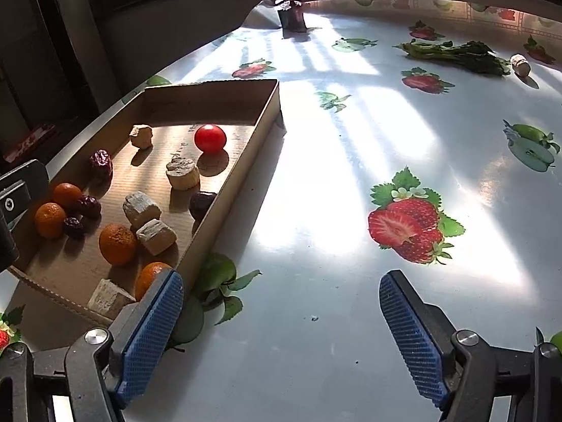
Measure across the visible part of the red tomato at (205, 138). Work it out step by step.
Physical size: about 3.3 cm
Edges: (193, 138), (226, 138)
Apparent size = 226 - 193 = 33 px
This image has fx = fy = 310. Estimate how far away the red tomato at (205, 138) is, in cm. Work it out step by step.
Distance from the camera = focal length * physical size / apparent size = 310 * 3.3 / 33 = 31.0 cm
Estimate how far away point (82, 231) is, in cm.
24.6
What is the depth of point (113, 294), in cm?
16.9
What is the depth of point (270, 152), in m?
0.30
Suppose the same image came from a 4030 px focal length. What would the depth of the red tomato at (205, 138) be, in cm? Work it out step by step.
Distance from the camera = focal length * physical size / apparent size = 4030 * 3.3 / 33 = 403.0 cm
